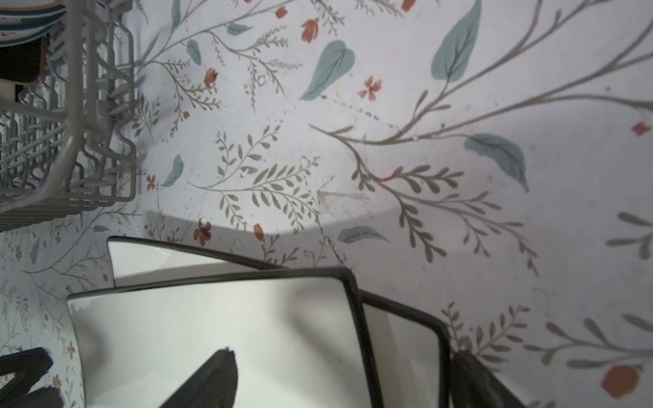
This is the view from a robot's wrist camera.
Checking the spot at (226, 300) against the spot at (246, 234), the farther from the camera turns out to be the spot at (246, 234).
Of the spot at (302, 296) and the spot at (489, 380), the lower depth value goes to the spot at (489, 380).
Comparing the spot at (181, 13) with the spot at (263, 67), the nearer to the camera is the spot at (263, 67).
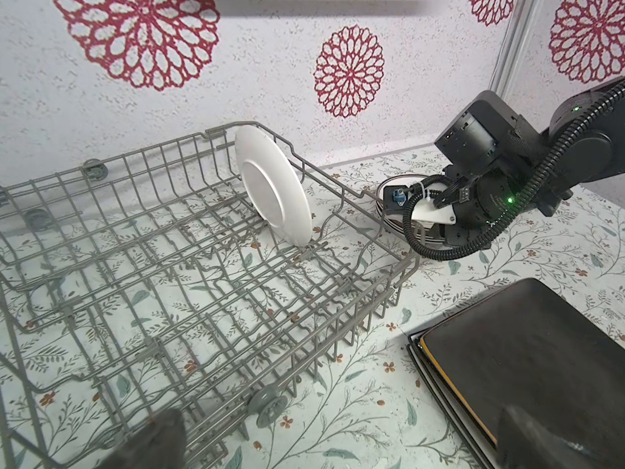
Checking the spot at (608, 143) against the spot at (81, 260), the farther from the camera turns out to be the spot at (81, 260).
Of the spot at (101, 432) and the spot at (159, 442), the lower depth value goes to the spot at (159, 442).
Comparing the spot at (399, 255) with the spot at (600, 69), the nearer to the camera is the spot at (399, 255).
